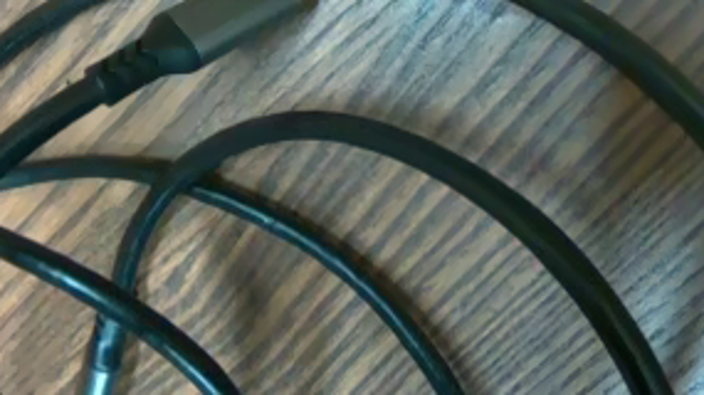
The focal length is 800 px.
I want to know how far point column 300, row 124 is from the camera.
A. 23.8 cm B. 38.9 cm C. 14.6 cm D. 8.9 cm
C.
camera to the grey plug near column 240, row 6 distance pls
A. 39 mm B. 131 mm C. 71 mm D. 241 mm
B.
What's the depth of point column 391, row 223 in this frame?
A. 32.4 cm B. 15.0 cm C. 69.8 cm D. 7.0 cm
B.
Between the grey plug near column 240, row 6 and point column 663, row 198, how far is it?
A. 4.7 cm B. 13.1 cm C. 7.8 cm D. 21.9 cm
C.
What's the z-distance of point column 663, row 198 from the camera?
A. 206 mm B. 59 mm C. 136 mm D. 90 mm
C.
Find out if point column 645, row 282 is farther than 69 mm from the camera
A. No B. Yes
B.
